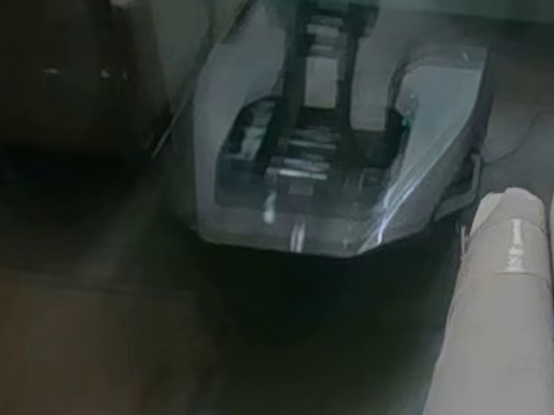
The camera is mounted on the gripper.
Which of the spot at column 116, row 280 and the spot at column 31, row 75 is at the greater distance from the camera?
the spot at column 116, row 280
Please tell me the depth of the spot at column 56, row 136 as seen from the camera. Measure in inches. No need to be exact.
~31 inches
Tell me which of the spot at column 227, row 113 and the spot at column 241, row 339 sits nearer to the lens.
the spot at column 227, row 113
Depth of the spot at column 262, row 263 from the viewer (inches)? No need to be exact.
~32 inches
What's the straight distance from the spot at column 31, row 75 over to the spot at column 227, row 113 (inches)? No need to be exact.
~6 inches
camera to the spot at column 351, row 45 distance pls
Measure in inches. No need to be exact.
~25 inches
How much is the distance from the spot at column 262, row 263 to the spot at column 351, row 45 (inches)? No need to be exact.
~10 inches
